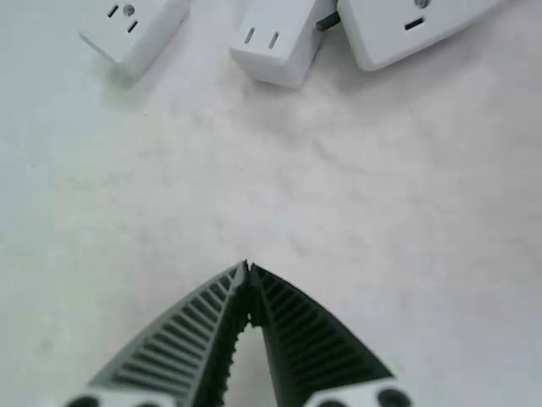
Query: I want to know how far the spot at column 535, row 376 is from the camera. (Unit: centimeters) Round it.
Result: roughly 11 cm
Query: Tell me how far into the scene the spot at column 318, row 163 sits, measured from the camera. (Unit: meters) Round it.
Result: roughly 0.15 m
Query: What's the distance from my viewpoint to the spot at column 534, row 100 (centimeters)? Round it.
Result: roughly 12 cm
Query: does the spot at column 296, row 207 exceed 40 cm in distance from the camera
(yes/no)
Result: no
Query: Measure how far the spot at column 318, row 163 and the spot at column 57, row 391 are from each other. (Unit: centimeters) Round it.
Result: roughly 16 cm
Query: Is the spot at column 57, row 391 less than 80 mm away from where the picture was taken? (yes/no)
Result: no
